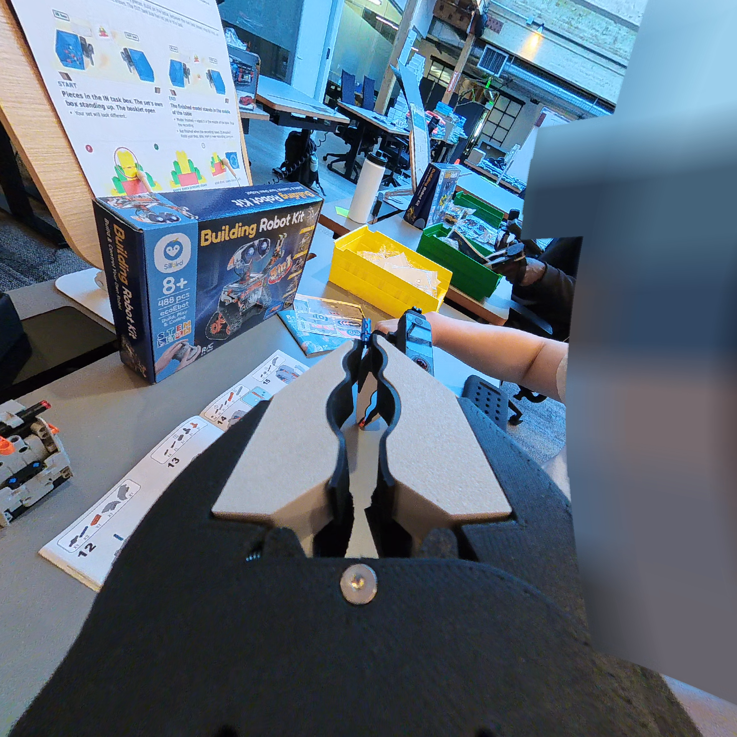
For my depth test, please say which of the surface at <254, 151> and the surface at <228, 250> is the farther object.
the surface at <254, 151>
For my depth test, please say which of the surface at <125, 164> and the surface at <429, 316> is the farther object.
the surface at <429, 316>
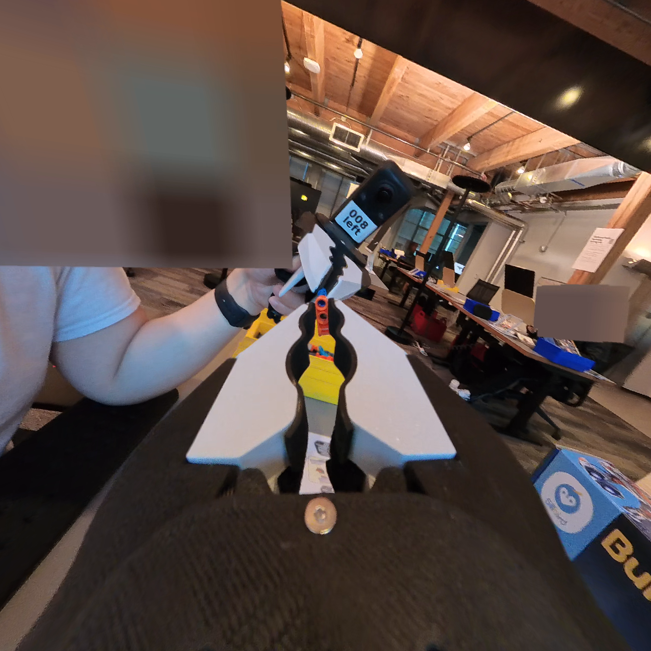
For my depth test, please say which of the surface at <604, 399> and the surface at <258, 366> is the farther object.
the surface at <604, 399>
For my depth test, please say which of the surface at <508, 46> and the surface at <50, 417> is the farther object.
the surface at <508, 46>
